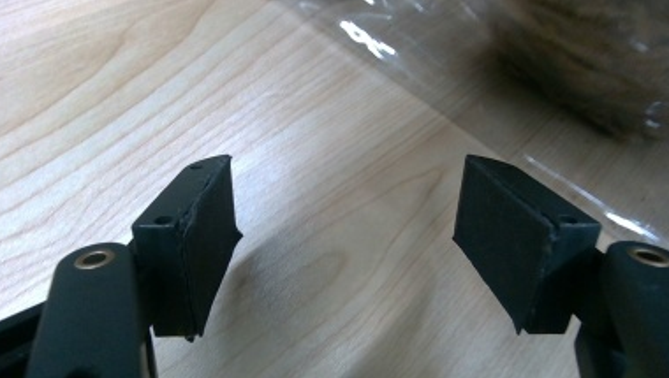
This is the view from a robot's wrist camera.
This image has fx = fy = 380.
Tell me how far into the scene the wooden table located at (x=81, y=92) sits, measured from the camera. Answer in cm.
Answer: 13.8 centimetres.
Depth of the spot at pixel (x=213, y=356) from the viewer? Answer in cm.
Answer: I'd say 9.7 centimetres.
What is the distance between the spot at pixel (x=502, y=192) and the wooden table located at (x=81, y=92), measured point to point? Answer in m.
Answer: 0.145 metres or so.
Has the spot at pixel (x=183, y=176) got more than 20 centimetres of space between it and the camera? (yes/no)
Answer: no
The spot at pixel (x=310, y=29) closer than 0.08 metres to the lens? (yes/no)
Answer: no
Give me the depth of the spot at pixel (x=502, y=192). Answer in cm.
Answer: I'd say 8.5 centimetres.
